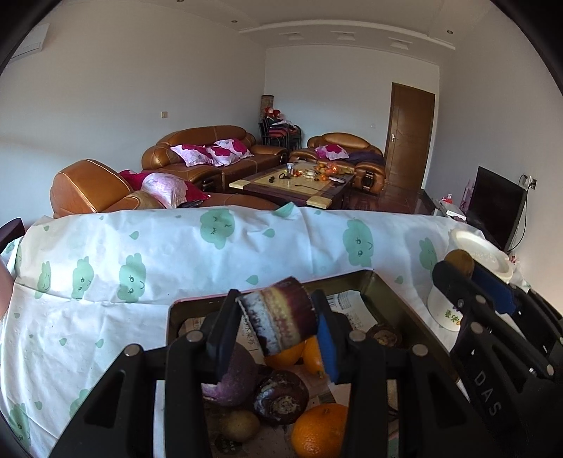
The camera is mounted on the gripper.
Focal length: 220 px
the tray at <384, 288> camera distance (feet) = 0.6
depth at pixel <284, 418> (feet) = 0.4
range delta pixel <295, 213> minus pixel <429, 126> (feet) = -8.5
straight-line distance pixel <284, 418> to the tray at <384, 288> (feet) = 0.5
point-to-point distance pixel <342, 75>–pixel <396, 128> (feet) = 4.7
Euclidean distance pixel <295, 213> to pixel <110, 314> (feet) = 0.9
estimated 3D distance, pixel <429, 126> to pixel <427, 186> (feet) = 4.0
